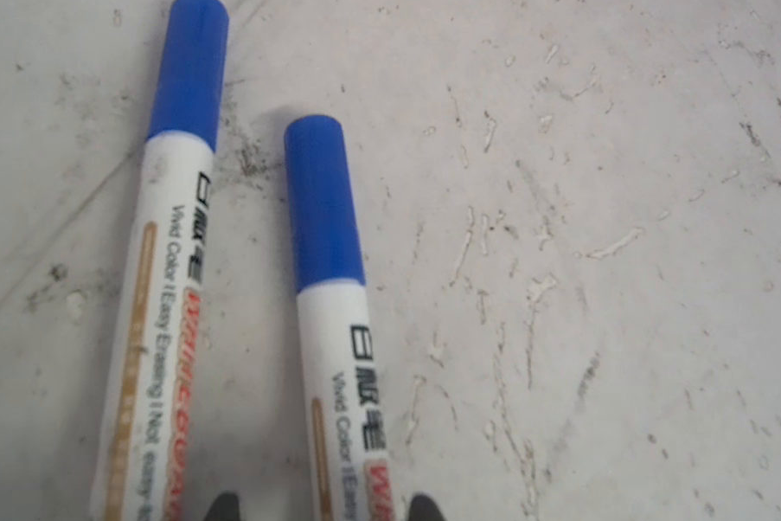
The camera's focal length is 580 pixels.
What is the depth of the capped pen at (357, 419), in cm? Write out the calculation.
True size ≈ 1.3 cm
Edge pixels: (309, 425), (383, 417)
Size in the image = √((383 - 309)² + (425 - 417)²) = 74 px
Distance from the camera = focal length · true size / size in the image = 580 · 1.3 / 74 = 10.2 cm
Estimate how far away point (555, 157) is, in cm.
15.3
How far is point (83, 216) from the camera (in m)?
0.115
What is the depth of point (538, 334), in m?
0.130
